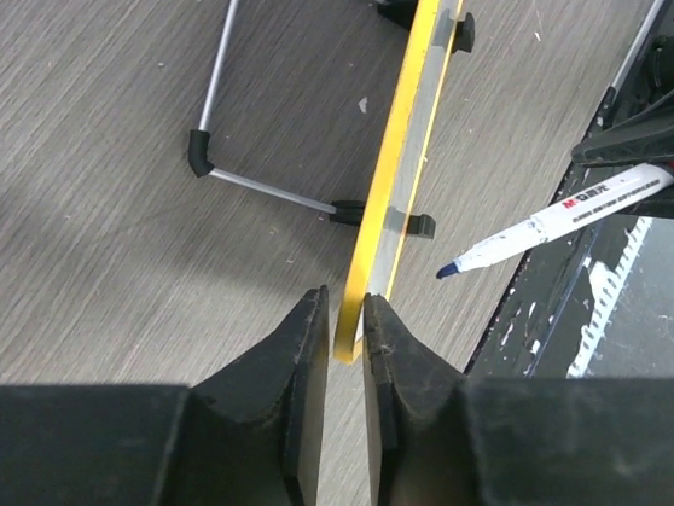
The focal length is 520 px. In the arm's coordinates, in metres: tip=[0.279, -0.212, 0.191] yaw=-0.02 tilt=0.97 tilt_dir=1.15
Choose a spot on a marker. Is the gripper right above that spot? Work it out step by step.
Marker: at (631, 186)
Where the gripper would land: (199, 265)
Gap right in the image ≈ 0.086 m
Gap up in the image ≈ 0.033 m
Image right, in the arm's axes = (cos(yaw), sin(yaw)) = (cos(-0.02), sin(-0.02)) = (1.000, -0.020)
Image up, in the arm's axes = (-sin(yaw), cos(yaw)) = (0.020, 1.000)
Move = gap right · image right + gap up · image up = 0.086 · (1.000, -0.020) + 0.033 · (0.020, 1.000) = (0.087, 0.031) m
Target = tip + move = (0.279, -0.212) + (0.087, 0.031) = (0.366, -0.181) m
Distance to move = √(0.087² + 0.031²) = 0.092 m
Lined up (within 0.02 m)? 0.092 ≥ 0.02, so no
